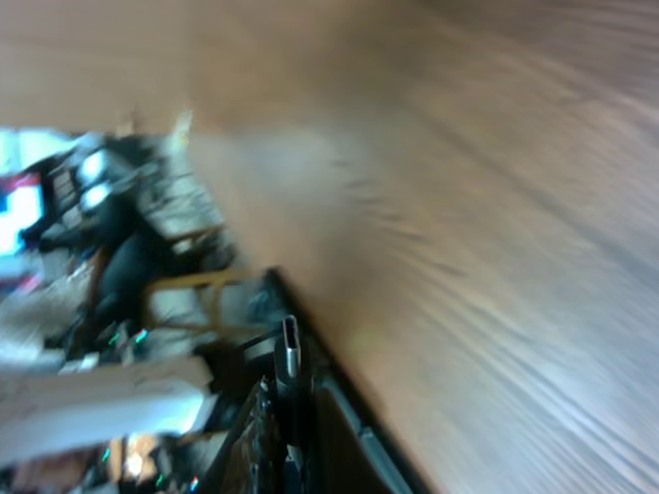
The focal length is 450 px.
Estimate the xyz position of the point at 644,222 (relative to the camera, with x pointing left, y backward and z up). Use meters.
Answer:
(-0.178, -0.260, 0.014)

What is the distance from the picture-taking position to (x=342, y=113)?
18.12 inches

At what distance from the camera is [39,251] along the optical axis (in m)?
2.342

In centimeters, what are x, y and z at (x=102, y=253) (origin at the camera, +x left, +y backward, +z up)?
(97.9, -186.3, -2.7)

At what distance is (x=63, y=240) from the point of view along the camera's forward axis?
2.385 meters

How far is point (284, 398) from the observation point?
3.23 inches

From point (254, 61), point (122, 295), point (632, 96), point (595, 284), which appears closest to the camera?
point (632, 96)

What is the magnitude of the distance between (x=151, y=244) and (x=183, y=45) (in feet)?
3.760

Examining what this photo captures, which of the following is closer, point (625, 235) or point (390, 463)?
point (625, 235)

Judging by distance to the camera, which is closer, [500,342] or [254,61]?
[500,342]

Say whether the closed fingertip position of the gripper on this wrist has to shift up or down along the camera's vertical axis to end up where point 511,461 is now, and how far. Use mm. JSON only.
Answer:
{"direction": "down", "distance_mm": 131}

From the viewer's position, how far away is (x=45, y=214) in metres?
2.498

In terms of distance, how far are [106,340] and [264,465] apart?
1823 mm

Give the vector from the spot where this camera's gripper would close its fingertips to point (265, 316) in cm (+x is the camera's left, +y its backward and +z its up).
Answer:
(8.5, -52.3, -6.2)

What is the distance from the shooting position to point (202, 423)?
0.415m

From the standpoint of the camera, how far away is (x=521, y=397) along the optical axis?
1.102 feet

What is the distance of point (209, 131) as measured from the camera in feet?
2.436

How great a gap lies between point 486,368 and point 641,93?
0.702ft

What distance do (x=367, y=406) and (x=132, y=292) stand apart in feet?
4.954

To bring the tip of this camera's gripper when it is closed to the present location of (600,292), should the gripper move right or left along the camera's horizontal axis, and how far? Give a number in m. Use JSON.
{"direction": "right", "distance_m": 0.173}

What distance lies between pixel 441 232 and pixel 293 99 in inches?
10.34

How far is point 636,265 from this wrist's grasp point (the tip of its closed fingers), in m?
0.251

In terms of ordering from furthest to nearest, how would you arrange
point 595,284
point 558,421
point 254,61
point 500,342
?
point 254,61
point 500,342
point 558,421
point 595,284

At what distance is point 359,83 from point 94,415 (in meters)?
0.377

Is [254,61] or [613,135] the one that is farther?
[254,61]

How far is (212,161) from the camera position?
752mm

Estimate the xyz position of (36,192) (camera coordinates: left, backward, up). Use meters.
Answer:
(1.741, -2.537, 0.322)
